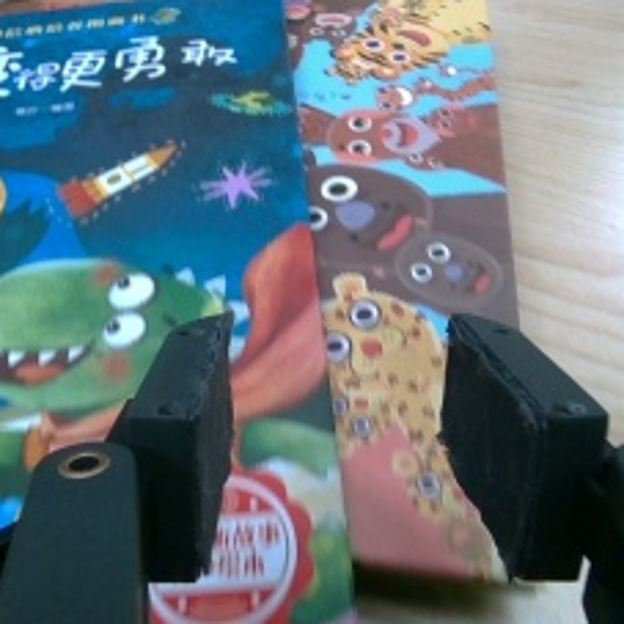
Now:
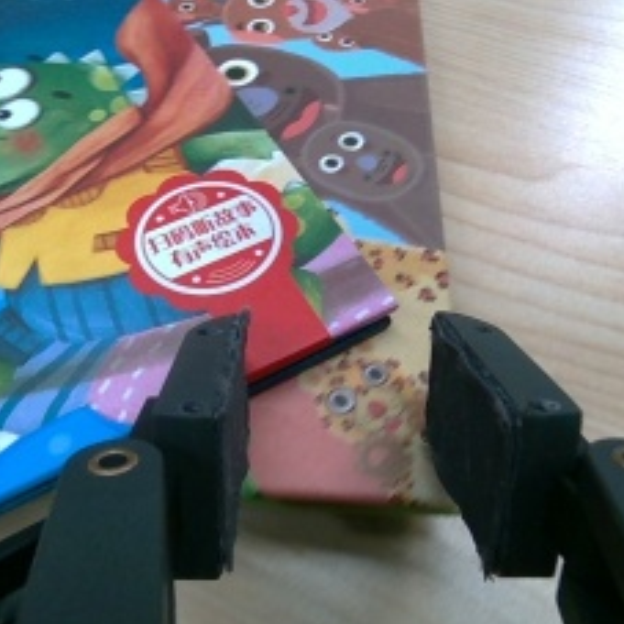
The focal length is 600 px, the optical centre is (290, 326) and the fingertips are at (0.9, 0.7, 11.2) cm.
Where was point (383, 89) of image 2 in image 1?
[467, 206]
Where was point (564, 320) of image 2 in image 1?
out of view
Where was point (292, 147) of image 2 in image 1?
[386, 256]
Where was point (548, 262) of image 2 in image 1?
[619, 351]
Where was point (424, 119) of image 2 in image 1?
[504, 230]
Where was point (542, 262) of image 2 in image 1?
[614, 351]
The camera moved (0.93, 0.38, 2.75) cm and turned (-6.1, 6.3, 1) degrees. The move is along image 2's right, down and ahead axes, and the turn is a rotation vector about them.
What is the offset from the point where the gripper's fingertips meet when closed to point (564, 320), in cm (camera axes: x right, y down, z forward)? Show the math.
In image 1: out of view, so can't triangulate
Estimated depth: about 14.6 cm
Right of the camera = (x - centre x) * depth / focal length = (564 - 290) * 14.6 / 600 = 6.7 cm
Down from the camera = (y - centre y) * depth / focal length = (320 - 326) * 14.6 / 600 = -0.1 cm
From the fingertips = (right, down, depth) - fingertips = (6.7, -0.1, 14.6) - (0.9, 0.7, 11.2) = (5.8, -0.8, 3.4) cm
Between the fingers? no
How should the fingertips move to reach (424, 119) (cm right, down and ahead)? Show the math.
In image 1: (504, 230)
Lens distortion: small
Without the rotation = (504, 230) rotated by (6.1, -6.3, -1) degrees = (434, 164)
Shift in y = 164 - 119 = 45 px
Pixels from centre = 164 - 326 = -162 px
Depth = (focal length * move down - pixels from centre * move ahead) / shift = (600 * 0.38 - (-162) * 2.75) / 45 = (228 - (-445.5)) / 45 = 673.5 / 45 = 15.0 cm
Right of the camera = (x - centre x) * depth / focal length = (424 - 290) * 15.0 / 600 = 3.4 cm
Down from the camera = (y - centre y) * depth / focal length = (119 - 326) * 15.0 / 600 = -5.2 cm
From the fingertips = (right, down, depth) - fingertips = (3.4, -5.2, 15.0) - (0.9, 0.7, 11.2) = (2.5, -5.9, 3.8) cm
Between the fingers? no
